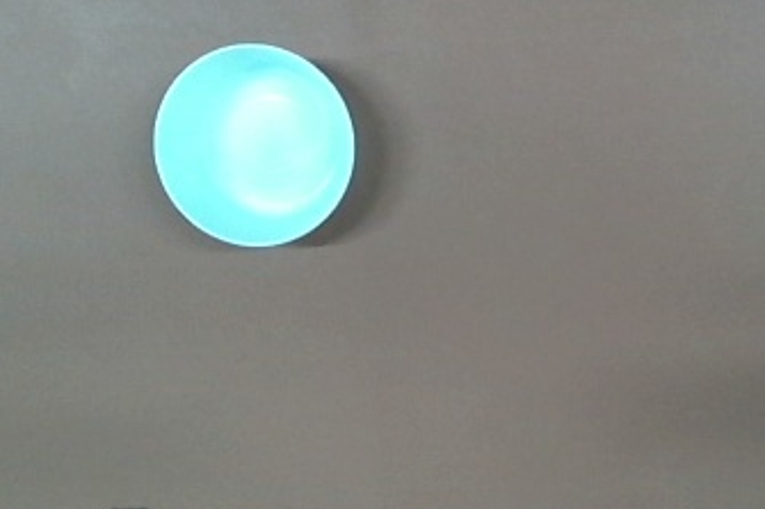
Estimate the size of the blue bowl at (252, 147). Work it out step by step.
Physical span: about 12.2 cm
Opposite edges: (254, 44), (254, 245)
Apparent span = 245 - 44 = 201 px
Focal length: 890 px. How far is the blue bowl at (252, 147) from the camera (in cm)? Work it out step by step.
Distance from the camera = focal length * physical span / apparent span = 890 * 12.2 / 201 = 54.0 cm
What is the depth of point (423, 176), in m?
0.56
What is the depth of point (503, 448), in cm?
58.4
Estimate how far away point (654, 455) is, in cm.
58.2
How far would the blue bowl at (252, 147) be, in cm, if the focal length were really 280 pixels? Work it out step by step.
Distance from the camera = focal length * physical span / apparent span = 280 * 12.2 / 201 = 17.0 cm
